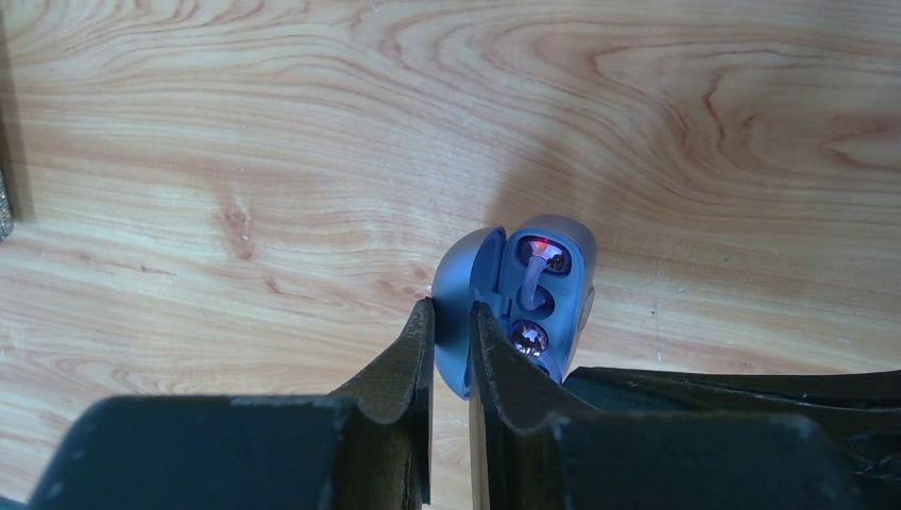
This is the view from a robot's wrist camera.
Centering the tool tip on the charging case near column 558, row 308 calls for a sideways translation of 3.3 cm right.
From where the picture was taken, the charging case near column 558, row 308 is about 14.5 cm away.
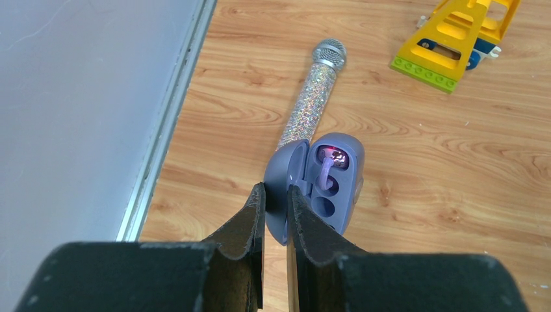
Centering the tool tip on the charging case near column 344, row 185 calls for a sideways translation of 3.4 cm right.
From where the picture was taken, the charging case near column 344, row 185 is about 14.3 cm away.
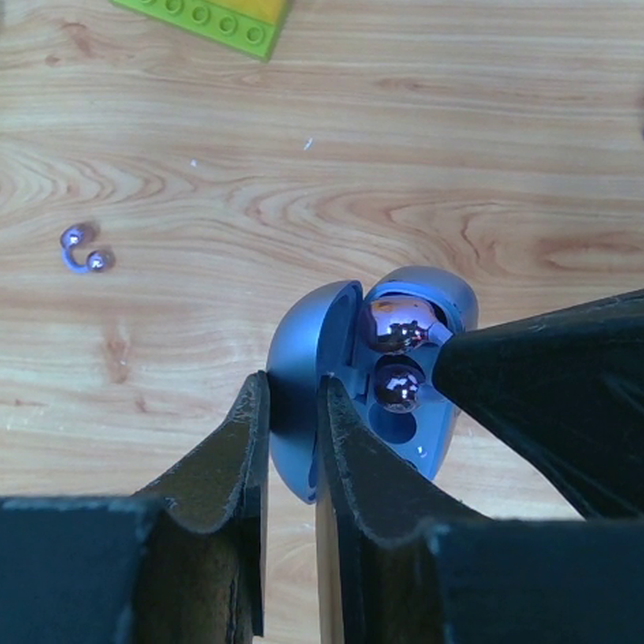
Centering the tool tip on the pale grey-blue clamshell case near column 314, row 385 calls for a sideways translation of 0.4 cm right.
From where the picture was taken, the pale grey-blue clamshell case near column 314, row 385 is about 13.2 cm away.
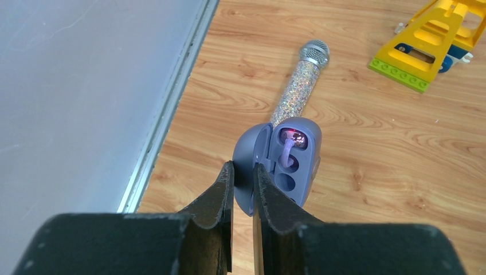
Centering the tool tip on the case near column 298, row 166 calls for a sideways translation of 3.1 cm right.
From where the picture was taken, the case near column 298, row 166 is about 14.7 cm away.
